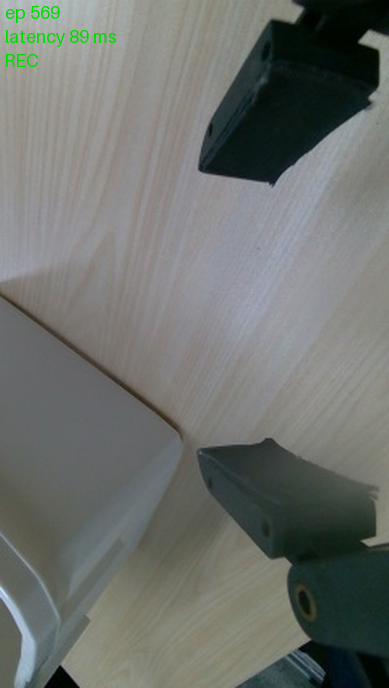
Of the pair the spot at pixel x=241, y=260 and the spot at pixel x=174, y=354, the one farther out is the spot at pixel x=174, y=354.
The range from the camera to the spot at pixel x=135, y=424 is 0.220 m.
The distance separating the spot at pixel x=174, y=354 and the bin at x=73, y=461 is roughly 0.083 m.
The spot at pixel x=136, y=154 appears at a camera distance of 0.188 m.
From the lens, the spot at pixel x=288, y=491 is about 0.072 m away.
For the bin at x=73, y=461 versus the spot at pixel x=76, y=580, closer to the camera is the spot at pixel x=76, y=580.
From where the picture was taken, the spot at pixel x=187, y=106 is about 0.166 m away.
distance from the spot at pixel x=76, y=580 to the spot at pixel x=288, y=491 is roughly 0.130 m
